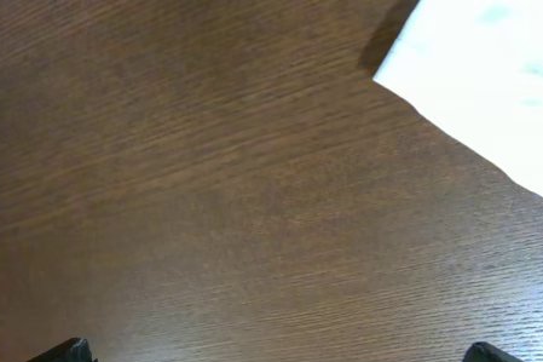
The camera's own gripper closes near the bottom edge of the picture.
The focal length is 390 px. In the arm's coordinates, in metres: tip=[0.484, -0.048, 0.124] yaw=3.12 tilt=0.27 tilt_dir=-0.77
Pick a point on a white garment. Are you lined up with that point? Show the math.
White garment: pixel (535, 76)
Where the gripper would land: (325, 223)
Offset right in the picture ≈ 0.090 m
Offset up in the picture ≈ 0.076 m
Picture right, in the arm's axes = (cos(yaw), sin(yaw)) = (cos(3.12), sin(3.12)) = (-1.000, 0.022)
Picture up, in the arm's axes = (-sin(yaw), cos(yaw)) = (-0.022, -1.000)
Move = offset right · picture right + offset up · picture up = 0.090 · (-1.000, 0.022) + 0.076 · (-0.022, -1.000) = (-0.092, -0.074) m
Target = tip + move = (0.484, -0.048) + (-0.092, -0.074) = (0.392, -0.122) m
Distance to move = √((-0.092)² + (-0.074)²) = 0.118 m
Lined up (within 0.02 m)? 0.118 ≥ 0.02, so no
